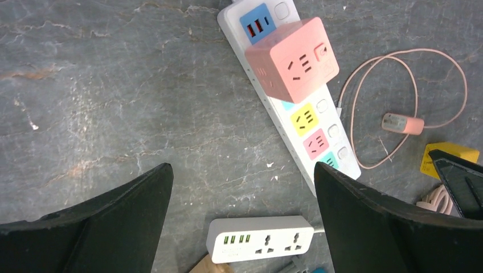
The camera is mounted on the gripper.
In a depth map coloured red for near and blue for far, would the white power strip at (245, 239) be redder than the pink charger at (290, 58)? no
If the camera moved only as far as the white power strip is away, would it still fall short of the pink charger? no
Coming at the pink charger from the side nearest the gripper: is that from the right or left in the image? left
